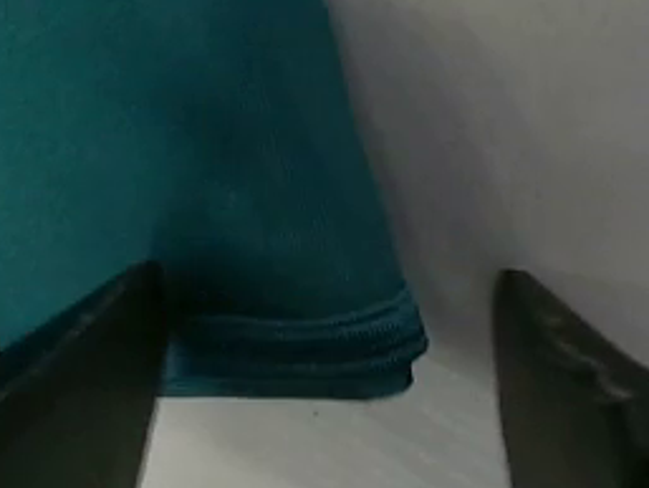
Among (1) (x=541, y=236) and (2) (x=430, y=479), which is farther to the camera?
(2) (x=430, y=479)

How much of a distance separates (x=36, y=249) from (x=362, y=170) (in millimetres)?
61

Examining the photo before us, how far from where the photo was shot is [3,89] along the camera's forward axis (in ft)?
0.503

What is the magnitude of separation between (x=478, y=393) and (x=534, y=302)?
0.119ft

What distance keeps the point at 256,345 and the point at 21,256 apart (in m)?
0.046

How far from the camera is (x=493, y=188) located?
142 mm

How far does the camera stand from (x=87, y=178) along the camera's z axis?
0.512 ft

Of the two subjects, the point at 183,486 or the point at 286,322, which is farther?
the point at 183,486

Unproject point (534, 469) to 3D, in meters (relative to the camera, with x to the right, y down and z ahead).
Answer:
(0.025, 0.027, 0.119)

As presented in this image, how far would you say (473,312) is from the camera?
0.153 meters

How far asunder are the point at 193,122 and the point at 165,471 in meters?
0.085

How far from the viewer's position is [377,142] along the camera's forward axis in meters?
0.146

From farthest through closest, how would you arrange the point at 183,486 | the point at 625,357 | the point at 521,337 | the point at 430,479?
the point at 183,486 → the point at 430,479 → the point at 521,337 → the point at 625,357

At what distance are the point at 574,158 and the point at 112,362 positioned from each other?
67mm

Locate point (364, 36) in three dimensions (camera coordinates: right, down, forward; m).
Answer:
(0.006, -0.029, 0.139)

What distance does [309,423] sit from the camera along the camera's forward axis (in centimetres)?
17.7

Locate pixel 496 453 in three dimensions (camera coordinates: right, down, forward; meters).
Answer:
(0.028, 0.034, 0.164)

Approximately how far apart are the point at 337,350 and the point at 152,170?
0.127 feet

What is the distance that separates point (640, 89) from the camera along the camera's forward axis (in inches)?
5.00

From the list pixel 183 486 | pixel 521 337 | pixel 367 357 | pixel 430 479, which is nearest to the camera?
pixel 521 337

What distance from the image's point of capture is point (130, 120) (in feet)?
0.480

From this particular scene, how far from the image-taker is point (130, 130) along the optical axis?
0.148 metres
